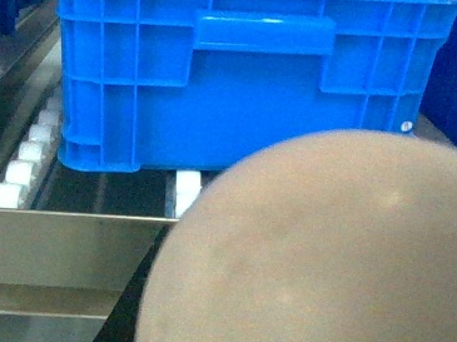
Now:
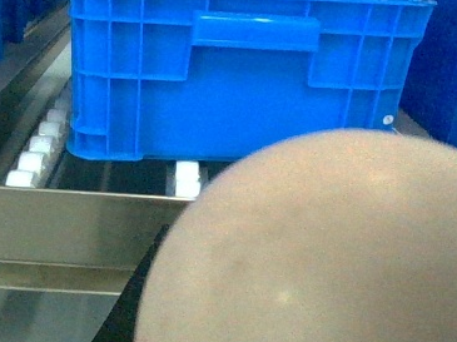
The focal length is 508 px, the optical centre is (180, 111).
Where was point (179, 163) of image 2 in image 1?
[180, 173]
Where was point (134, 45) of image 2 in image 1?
[130, 48]
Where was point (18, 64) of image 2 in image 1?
[8, 59]
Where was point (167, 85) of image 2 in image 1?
[166, 91]
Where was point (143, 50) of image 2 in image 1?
[139, 54]
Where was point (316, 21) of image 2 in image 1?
[330, 22]
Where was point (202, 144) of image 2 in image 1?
[205, 153]
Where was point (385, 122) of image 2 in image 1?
[403, 128]
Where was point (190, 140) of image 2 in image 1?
[192, 149]
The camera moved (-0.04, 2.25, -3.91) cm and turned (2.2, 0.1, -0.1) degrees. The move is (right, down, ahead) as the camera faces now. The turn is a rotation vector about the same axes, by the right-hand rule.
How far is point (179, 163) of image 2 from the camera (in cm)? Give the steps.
Same point in image 1: (180, 173)
Lens distortion: small
Corrected for the turn = (180, 173) rotated by (-2.2, -0.1, 0.1) degrees = (179, 193)
Shift in y = 193 - 163 = 30 px
Pixels from centre = 193 - 111 = 82 px
Depth = (focal length × move down - pixels from centre × move ahead) / shift = (508 × 2.25 - 82 × (-3.91)) / 30 = (1143 - (-320.62)) / 30 = 1463.62 / 30 = 48.8 cm
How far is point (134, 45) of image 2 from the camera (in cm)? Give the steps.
Same point in image 1: (130, 48)
Lens distortion: small
Corrected for the turn = (130, 48) rotated by (-2.2, -0.1, 0.1) degrees = (129, 68)
Shift in y = 68 - 45 = 23 px
Pixels from centre = 68 - 111 = -43 px
Depth = (focal length × move down - pixels from centre × move ahead) / shift = (508 × 2.25 - (-43) × (-3.91)) / 23 = (1143 - 168.13) / 23 = 974.87 / 23 = 42.4 cm
